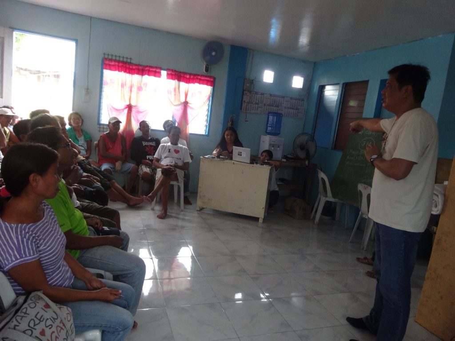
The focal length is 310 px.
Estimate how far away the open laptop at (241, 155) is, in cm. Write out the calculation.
Edge pixels: (232, 154), (250, 154)
Actual size ≈ 24.5 cm
Apparent size = 250 − 232 = 18 px
Distance = focal length × actual size ÷ apparent size = 310 × 24.5 ÷ 18 = 421.9 cm
